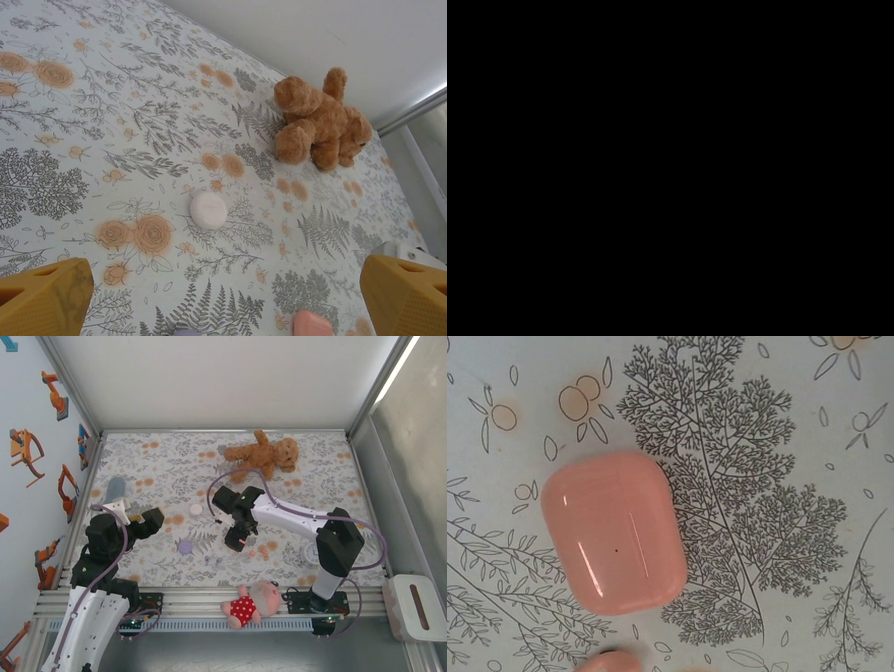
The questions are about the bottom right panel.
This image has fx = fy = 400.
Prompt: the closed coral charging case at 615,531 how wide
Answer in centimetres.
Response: 4.3 cm

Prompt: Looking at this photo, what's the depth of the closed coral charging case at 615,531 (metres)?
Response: 0.137 m

